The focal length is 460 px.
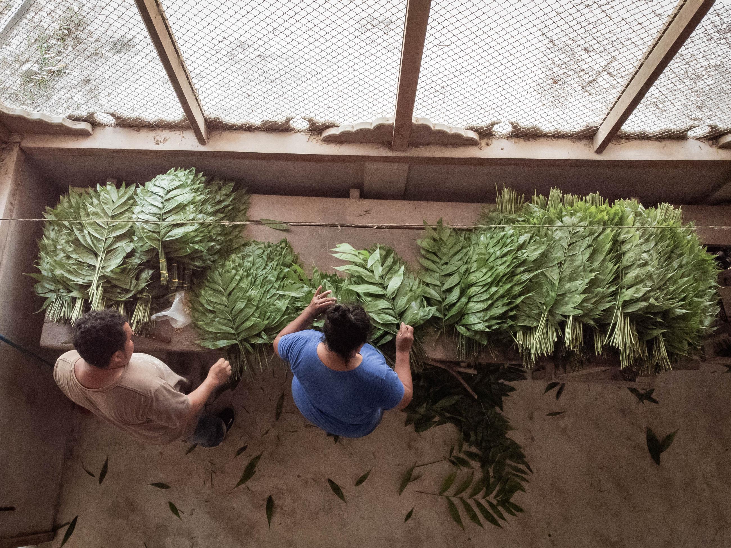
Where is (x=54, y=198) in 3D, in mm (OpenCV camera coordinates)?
(-1838, -445, 2738)

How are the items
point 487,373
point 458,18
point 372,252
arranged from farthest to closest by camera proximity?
point 487,373 > point 372,252 > point 458,18

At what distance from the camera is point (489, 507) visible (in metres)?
2.65

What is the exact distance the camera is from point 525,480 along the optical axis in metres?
2.67

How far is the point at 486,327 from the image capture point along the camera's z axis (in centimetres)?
201

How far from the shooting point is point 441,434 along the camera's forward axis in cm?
275

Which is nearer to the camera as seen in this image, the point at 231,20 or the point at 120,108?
the point at 231,20

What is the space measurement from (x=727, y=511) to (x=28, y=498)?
3863 mm

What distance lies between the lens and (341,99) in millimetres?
2289

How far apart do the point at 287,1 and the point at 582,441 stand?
281cm

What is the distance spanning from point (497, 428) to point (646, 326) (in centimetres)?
103

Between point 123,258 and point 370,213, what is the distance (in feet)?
4.15

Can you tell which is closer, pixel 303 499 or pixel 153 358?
pixel 153 358

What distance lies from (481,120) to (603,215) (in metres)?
0.76

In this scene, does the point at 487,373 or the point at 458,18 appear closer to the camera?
the point at 458,18

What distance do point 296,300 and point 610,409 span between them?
2.08 metres

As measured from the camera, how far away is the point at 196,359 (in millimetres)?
2852

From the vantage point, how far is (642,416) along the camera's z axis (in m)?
2.83

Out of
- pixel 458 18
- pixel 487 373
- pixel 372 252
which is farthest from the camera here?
pixel 487 373

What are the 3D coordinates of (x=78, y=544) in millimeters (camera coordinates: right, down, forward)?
(-1597, 1505, 2570)

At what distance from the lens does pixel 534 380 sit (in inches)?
109

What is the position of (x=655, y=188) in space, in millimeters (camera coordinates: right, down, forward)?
(1690, -500, 2699)

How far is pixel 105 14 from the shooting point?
76.2 inches
